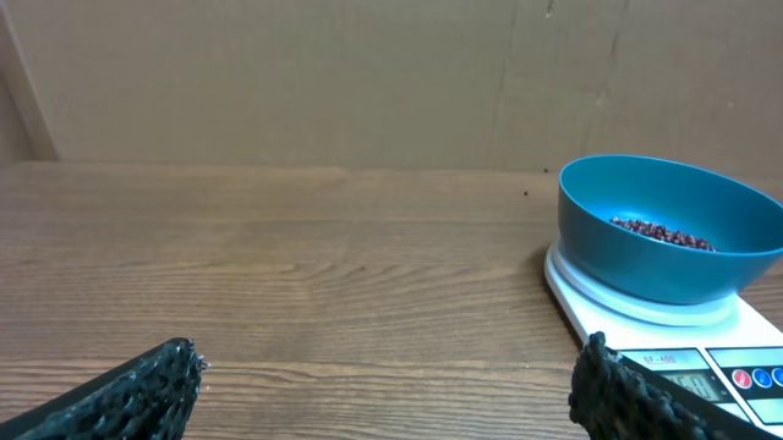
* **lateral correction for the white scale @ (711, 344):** right: 9.4 in
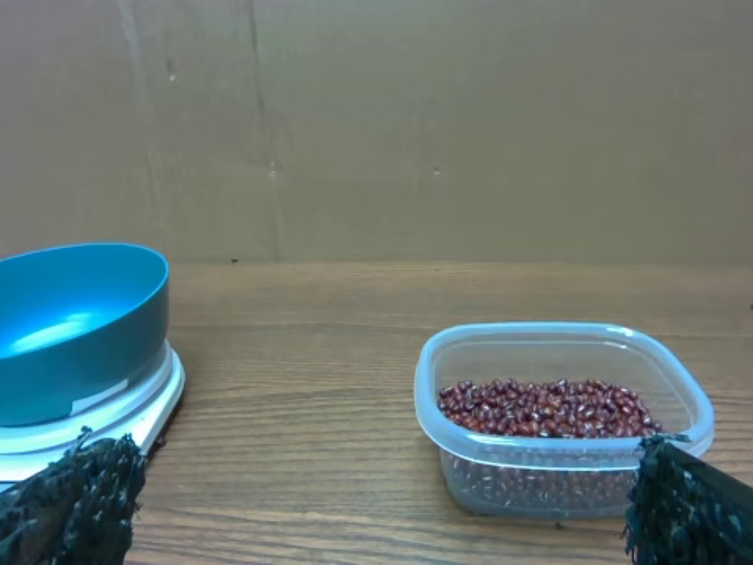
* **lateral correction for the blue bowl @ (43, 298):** left: 11.1 in
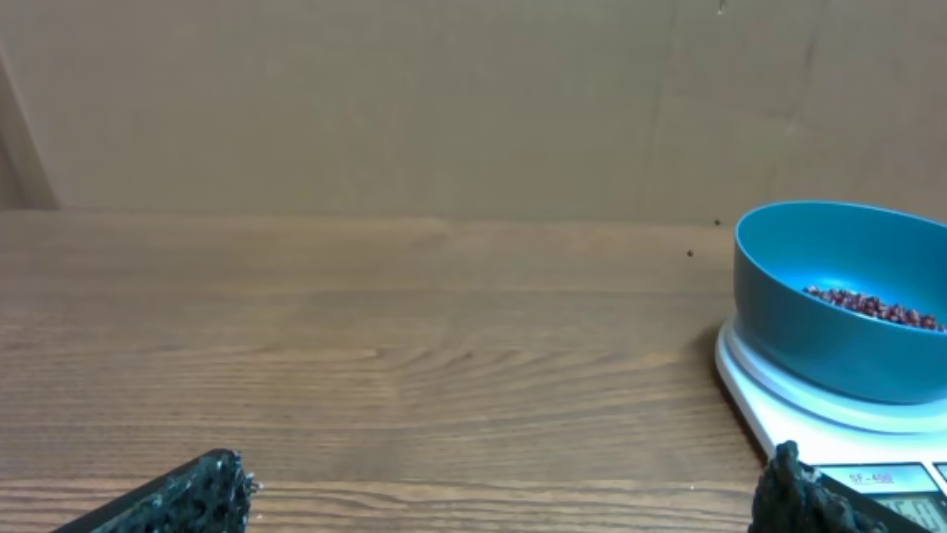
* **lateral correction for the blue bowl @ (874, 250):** right: 10.5 in
